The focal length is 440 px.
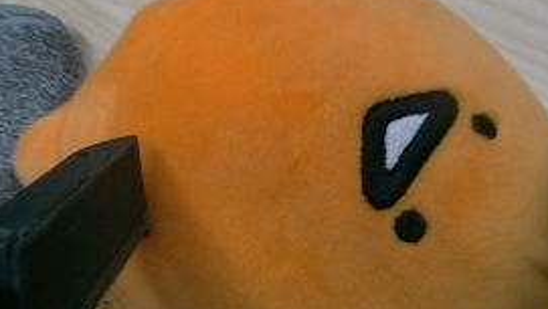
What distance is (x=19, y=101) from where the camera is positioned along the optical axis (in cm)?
20.4

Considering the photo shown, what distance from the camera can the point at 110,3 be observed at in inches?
9.63

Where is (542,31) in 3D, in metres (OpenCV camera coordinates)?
(0.129, -0.059, 0.196)

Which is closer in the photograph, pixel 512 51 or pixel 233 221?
pixel 233 221

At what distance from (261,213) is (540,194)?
0.054 metres

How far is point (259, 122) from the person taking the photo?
0.085 meters

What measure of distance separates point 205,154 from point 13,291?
0.128 ft

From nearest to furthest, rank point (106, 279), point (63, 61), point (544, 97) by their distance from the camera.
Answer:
point (106, 279), point (544, 97), point (63, 61)

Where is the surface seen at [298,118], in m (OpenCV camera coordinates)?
(0.005, -0.007, 0.085)

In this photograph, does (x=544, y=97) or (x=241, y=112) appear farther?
(x=544, y=97)

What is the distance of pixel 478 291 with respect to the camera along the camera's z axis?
0.078 metres

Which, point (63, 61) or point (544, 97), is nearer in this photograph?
point (544, 97)

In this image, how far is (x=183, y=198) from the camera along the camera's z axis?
0.088m

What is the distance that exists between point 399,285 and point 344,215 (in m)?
0.016

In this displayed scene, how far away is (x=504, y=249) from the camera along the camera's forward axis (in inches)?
3.08

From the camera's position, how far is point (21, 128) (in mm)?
199

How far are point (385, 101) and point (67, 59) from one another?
17.8 centimetres

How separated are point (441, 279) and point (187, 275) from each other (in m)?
0.047

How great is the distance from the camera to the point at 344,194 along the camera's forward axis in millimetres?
83

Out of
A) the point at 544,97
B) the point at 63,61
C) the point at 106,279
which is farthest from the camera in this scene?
the point at 63,61

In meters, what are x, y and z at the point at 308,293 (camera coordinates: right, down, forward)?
(0.006, 0.025, 0.081)

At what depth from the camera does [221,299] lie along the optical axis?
84 mm

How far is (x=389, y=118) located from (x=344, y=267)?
29mm
